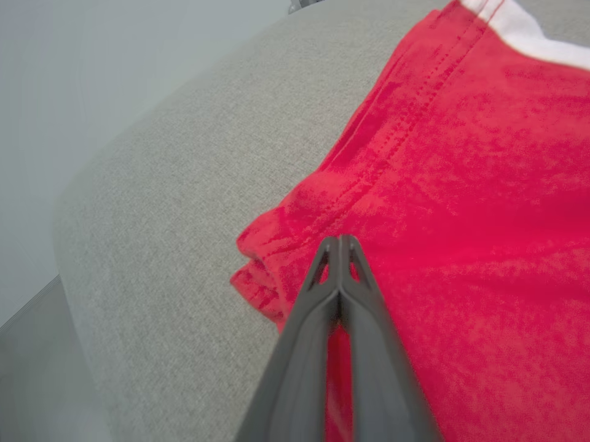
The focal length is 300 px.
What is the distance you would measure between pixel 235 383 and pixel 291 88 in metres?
0.251

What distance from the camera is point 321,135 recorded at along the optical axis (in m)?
0.227

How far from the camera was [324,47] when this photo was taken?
33.2cm

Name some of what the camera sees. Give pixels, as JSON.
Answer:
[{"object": "hem", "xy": [407, 122]}]

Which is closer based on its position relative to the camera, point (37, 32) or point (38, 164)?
point (37, 32)

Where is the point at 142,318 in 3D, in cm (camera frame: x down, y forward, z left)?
(6.1, 20.2, 9.5)

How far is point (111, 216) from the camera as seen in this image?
285 millimetres

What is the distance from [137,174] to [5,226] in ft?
1.558

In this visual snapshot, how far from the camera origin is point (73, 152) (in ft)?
2.167

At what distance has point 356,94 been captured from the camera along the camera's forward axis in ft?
0.810

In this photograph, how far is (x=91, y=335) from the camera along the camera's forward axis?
222mm

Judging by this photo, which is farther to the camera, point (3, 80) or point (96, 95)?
point (96, 95)

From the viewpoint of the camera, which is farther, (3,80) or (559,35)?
(3,80)

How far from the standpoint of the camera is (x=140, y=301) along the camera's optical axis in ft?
0.689

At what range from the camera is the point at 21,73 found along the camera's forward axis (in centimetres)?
56.2

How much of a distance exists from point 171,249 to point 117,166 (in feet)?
0.573

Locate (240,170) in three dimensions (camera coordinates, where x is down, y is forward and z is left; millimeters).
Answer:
(-38, 239, 41)

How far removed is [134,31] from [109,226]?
55.9 cm
